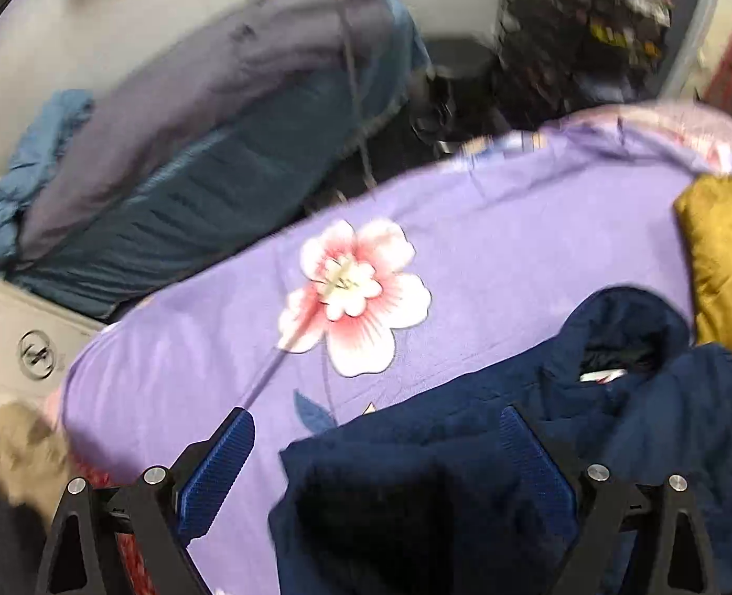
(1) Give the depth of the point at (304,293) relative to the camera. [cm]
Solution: 35.2 centimeters.
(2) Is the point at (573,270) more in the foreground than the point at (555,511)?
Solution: No.
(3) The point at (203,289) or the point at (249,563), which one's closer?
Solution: The point at (249,563).
